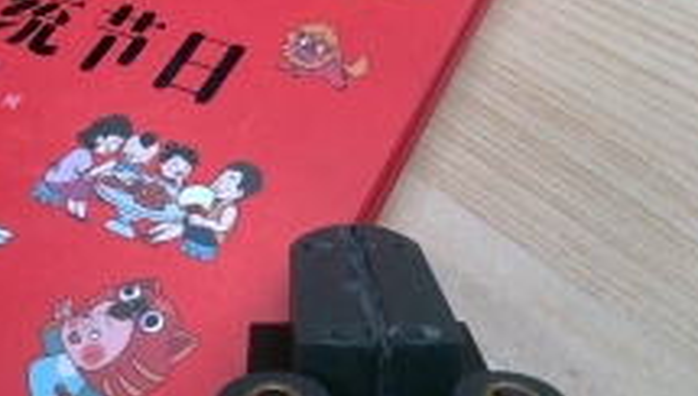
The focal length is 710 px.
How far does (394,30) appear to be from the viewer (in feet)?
0.425

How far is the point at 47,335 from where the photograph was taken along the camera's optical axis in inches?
3.46

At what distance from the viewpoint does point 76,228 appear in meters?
0.098

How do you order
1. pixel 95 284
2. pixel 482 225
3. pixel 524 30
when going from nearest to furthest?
pixel 95 284 < pixel 482 225 < pixel 524 30

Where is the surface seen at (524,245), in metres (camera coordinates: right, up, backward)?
(0.029, -0.008, -0.121)

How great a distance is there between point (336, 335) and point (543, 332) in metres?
0.051

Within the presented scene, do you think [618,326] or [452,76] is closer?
[618,326]

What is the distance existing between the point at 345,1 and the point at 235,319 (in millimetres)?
70

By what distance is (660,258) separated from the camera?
11.9cm

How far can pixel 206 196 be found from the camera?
10.1 cm

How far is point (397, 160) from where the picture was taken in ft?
0.378

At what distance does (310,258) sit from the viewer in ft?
0.287

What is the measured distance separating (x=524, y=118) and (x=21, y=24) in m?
0.101

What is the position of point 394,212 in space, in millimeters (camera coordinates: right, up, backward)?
(7, -3, -117)

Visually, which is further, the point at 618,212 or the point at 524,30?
the point at 524,30

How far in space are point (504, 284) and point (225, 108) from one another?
5.4 centimetres

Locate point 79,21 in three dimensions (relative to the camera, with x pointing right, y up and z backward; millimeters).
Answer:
(-54, 35, -139)

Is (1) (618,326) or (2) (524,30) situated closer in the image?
(1) (618,326)

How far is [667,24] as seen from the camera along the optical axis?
5.84 inches

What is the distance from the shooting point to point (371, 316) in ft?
0.248

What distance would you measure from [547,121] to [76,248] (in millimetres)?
87

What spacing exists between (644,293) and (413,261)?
0.049 m

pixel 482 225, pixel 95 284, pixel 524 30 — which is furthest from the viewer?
pixel 524 30
